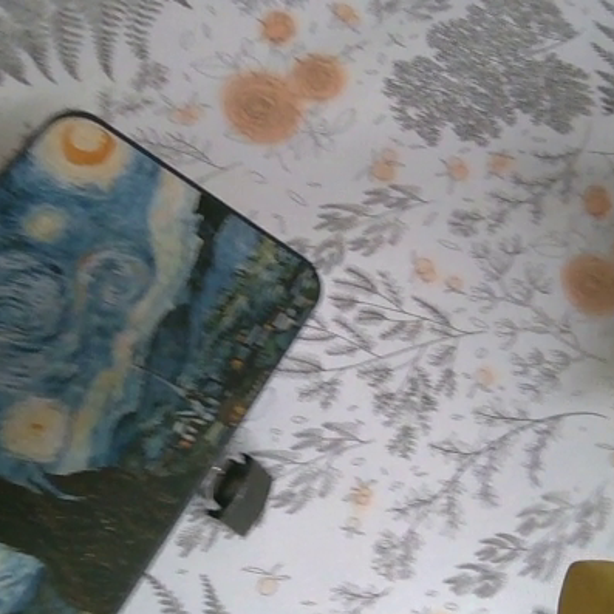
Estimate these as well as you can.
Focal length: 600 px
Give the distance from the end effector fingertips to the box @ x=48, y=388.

That's about 5.6 inches.

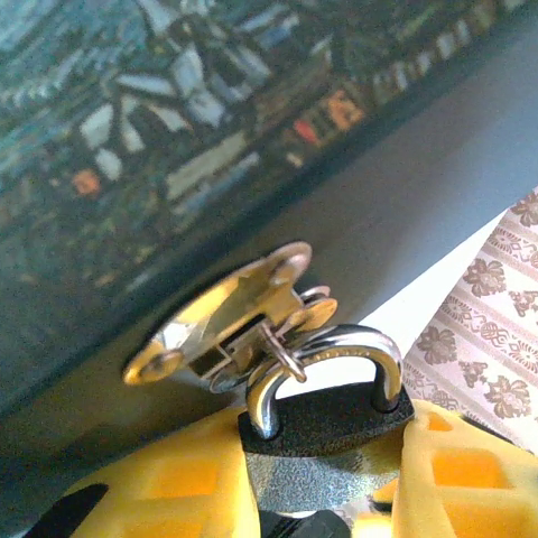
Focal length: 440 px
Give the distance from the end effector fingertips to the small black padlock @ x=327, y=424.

That's about 0.6 inches.

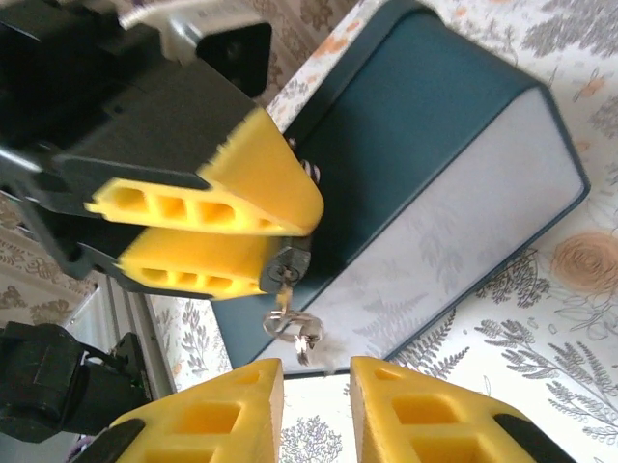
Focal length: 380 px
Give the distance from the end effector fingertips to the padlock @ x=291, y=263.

That's about 1.6 inches.

